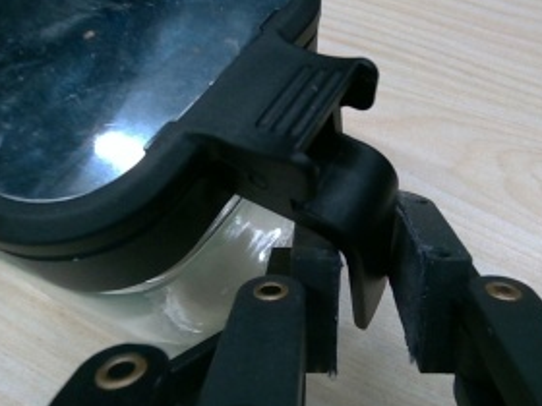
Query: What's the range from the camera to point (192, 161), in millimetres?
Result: In camera coordinates, point (192, 161) has a depth of 73 millimetres.
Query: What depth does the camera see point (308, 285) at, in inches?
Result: The distance from the camera to point (308, 285) is 3.0 inches.
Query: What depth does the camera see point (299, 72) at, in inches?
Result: In camera coordinates, point (299, 72) has a depth of 3.1 inches.
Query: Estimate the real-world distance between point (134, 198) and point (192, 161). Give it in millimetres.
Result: A string stretched from point (134, 198) to point (192, 161) would measure 18 millimetres.
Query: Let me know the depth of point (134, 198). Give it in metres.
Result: Seen from the camera, point (134, 198) lies at a depth of 0.084 metres.
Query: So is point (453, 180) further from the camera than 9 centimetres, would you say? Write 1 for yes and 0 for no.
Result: 1
